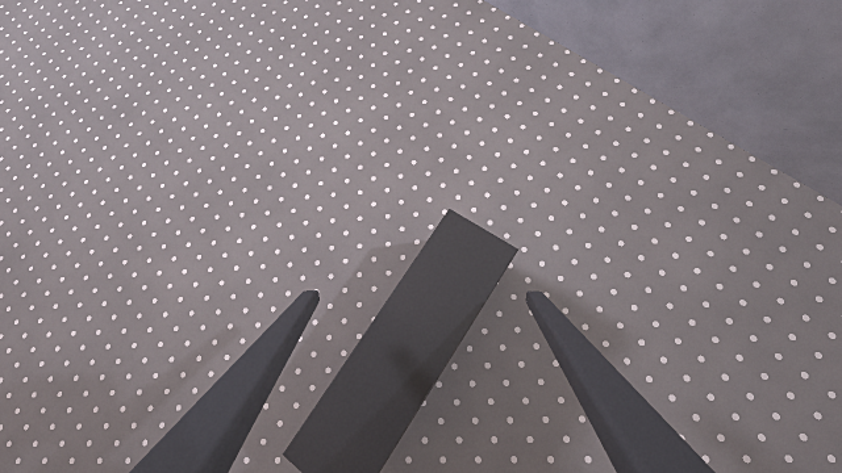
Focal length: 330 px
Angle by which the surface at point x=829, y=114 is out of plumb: 0°
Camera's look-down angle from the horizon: 74°
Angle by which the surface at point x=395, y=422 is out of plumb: 90°
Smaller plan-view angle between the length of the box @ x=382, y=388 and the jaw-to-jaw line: 56°
